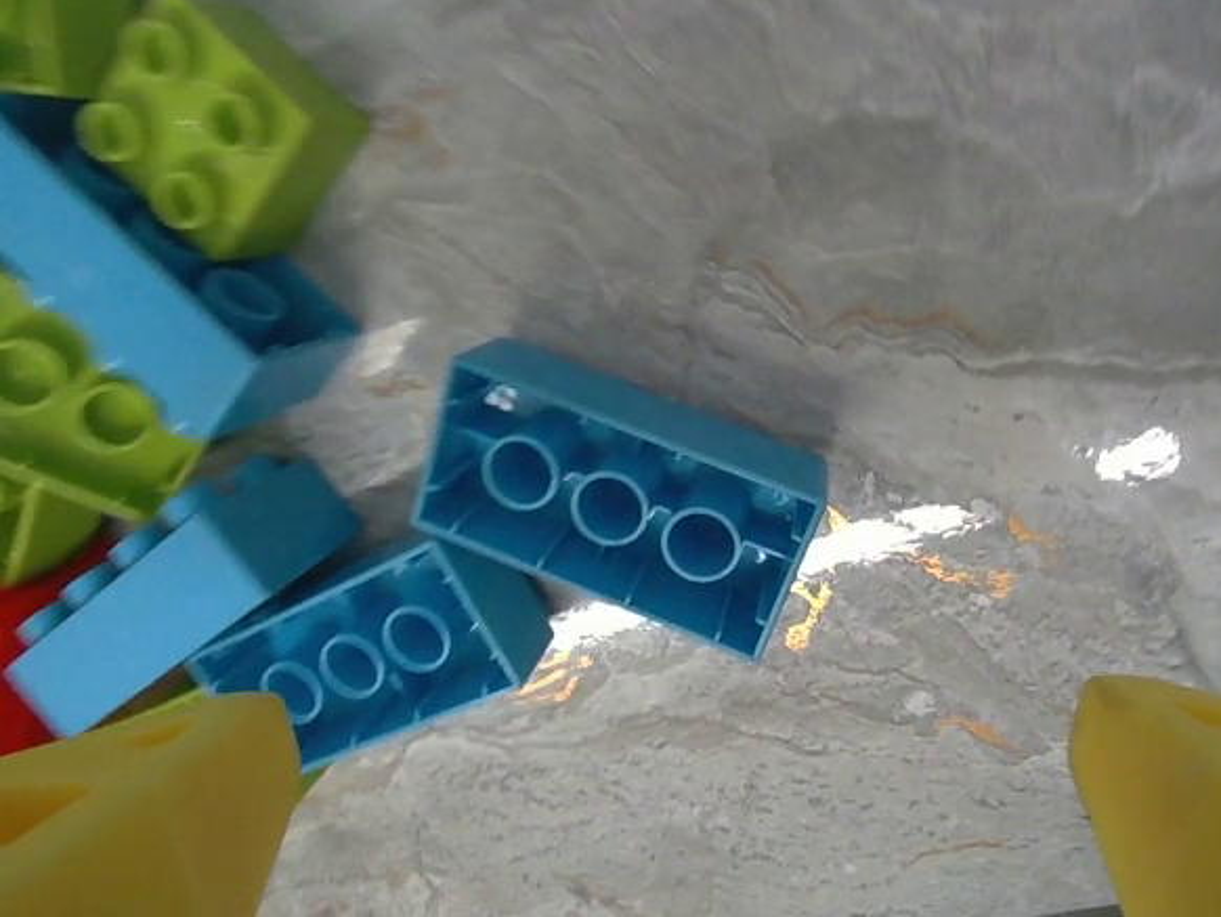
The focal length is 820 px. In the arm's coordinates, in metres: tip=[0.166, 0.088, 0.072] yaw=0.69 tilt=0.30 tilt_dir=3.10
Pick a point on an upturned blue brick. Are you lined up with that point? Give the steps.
Upturned blue brick: pixel (622, 521)
Going straight down, the gripper lands at: (741, 567)
Offset right in the image ~ -0.021 m
Offset up in the image ~ 0.007 m
Image right, in the arm's axes = (cos(yaw), sin(yaw)) = (cos(0.69), sin(0.69)) = (0.771, 0.637)
Image up, in the arm's axes = (-sin(yaw), cos(yaw)) = (-0.637, 0.771)
Move = offset right * image right + offset up * image up = -0.021 * (0.771, 0.637) + 0.007 * (-0.637, 0.771) = (-0.021, -0.008) m
Target = tip + move = (0.166, 0.088) + (-0.021, -0.008) = (0.145, 0.080) m
Distance to move = sqrt((-0.021)**2 + (-0.008)**2) = 0.022 m
Lined up (within 0.02 m)? 0.022 >= 0.02, so no
